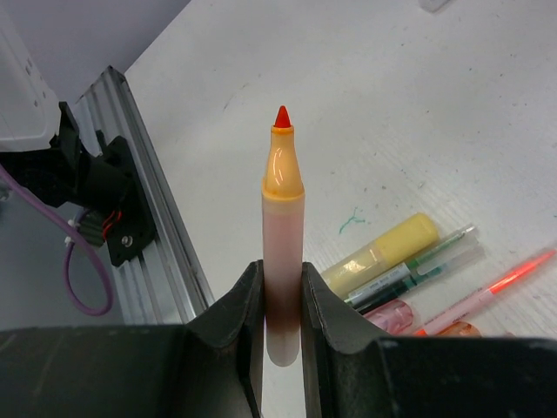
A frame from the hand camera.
What's the z-distance of the point at 511,131 from the camera? 24.6 cm.
Which is nearer to us in this shot, the point at 297,274 or the point at 532,38? The point at 297,274.
Compute the depth of the point at 419,255 in camera coordinates. 24.2 cm.
Which one is more distant from the lens: the point at 324,94 or the point at 534,303? The point at 324,94.
i need the depth for the point at 522,196 22.9 cm.
How much distance lies between the point at 532,38 and the point at 522,196, point to point? 13.0 cm.
